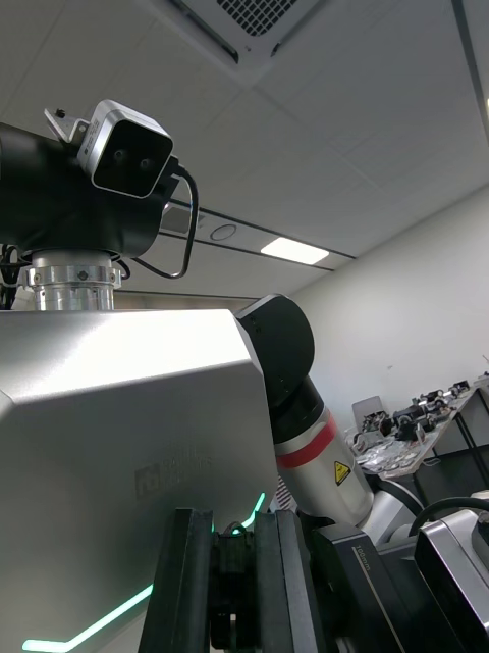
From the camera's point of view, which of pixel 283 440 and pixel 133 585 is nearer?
pixel 133 585

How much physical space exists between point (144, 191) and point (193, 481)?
175 millimetres

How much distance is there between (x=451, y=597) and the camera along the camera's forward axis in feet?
0.483

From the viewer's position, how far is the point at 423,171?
11.919 ft

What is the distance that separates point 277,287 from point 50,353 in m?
5.263

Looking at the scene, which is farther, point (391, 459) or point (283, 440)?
point (391, 459)

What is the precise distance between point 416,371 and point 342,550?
518.1 cm

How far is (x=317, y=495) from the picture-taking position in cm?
43.5

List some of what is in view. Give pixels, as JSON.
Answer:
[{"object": "small black plug", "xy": [231, 587]}]

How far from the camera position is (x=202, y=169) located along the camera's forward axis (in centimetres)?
248.7

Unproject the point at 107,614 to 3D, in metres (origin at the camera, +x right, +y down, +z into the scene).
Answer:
(-0.061, 0.133, 0.183)

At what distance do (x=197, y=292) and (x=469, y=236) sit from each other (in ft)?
10.465

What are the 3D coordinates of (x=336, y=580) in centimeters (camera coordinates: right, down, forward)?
(5.1, 13.0, 20.5)

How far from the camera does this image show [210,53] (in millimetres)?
1708

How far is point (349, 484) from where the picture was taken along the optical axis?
0.445 m

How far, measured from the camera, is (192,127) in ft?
6.870

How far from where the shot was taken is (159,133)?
22.5 cm

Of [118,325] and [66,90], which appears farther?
[66,90]
